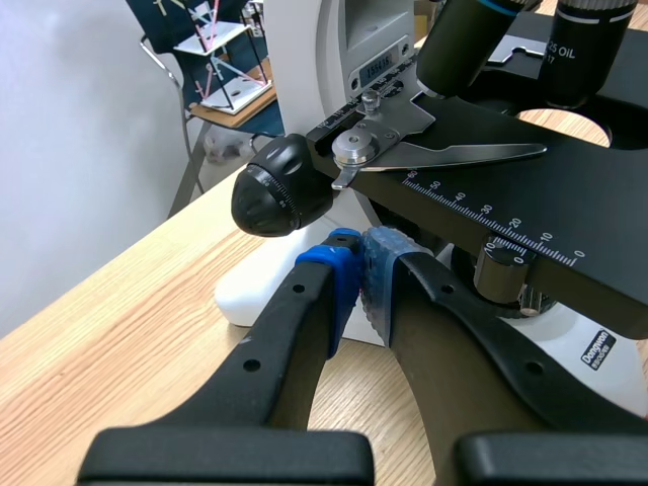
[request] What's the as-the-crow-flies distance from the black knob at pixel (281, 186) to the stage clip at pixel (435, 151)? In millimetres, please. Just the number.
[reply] 97
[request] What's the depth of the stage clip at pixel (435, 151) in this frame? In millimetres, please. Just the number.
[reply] 146
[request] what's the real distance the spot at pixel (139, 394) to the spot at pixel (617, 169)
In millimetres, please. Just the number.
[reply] 338
